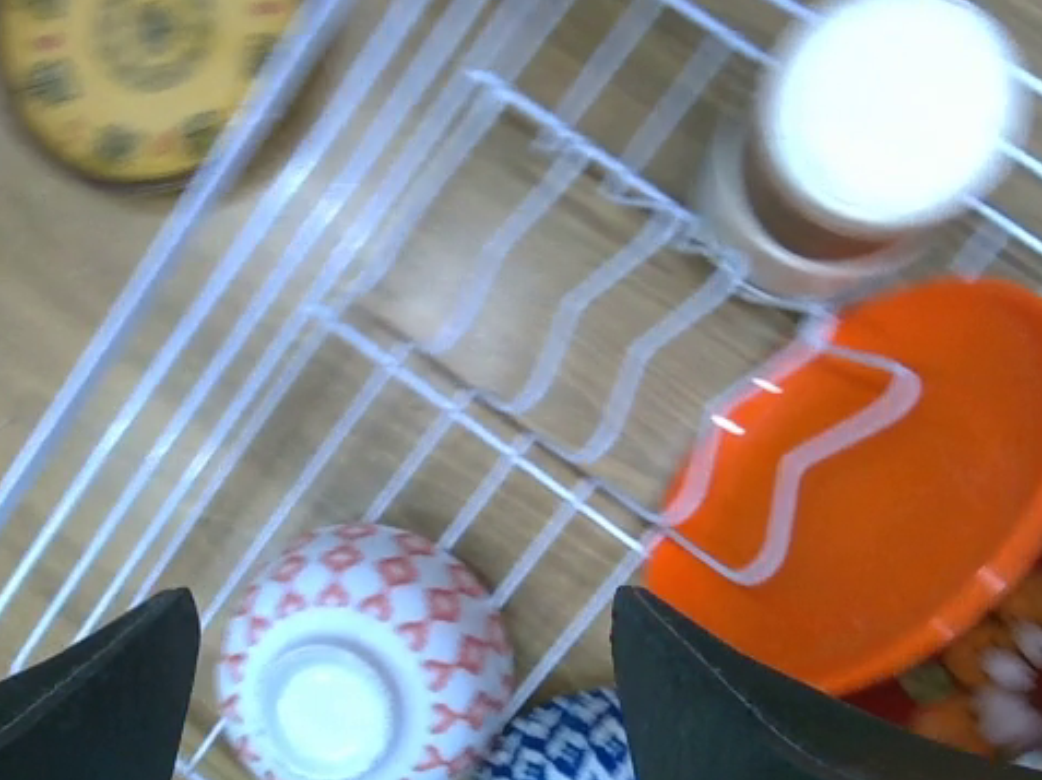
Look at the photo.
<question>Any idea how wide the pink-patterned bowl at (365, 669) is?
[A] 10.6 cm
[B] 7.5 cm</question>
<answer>A</answer>
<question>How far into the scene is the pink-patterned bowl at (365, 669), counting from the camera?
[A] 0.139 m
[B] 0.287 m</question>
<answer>B</answer>
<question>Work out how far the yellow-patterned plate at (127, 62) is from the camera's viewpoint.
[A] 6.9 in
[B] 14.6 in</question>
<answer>B</answer>
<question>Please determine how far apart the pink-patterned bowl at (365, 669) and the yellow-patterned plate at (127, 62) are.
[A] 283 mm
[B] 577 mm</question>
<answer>A</answer>
